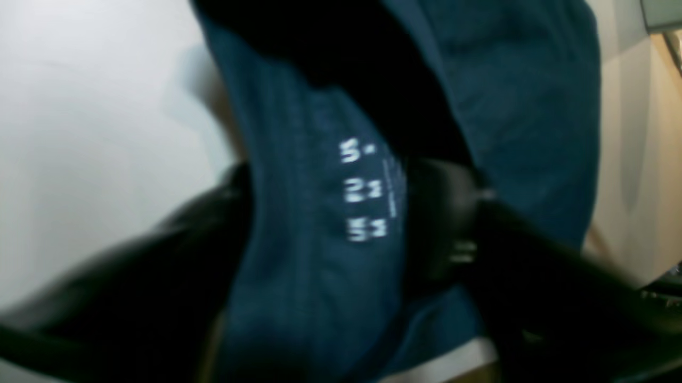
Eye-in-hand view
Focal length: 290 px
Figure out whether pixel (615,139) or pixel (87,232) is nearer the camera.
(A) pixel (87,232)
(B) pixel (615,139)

A

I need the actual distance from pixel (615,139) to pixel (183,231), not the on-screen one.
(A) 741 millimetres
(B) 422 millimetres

B

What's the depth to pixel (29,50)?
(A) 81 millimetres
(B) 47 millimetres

A

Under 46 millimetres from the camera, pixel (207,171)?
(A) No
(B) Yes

A

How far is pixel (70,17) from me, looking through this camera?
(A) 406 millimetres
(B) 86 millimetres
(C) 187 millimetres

B

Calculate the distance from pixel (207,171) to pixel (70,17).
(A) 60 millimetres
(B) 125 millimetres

A

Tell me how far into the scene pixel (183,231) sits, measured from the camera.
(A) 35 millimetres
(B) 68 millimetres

B

